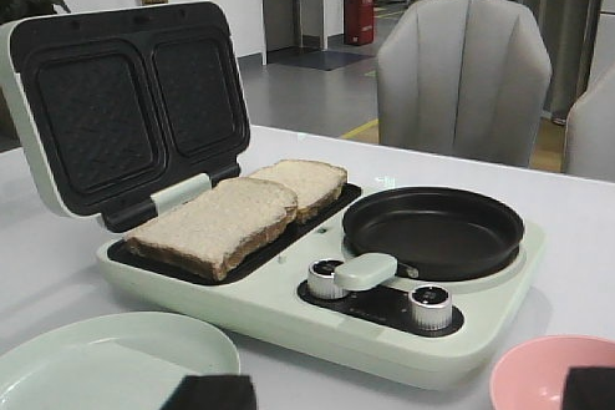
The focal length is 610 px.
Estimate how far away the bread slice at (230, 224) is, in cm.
55.6
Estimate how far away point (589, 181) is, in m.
0.88
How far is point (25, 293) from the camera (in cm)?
57.8
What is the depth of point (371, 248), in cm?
51.5
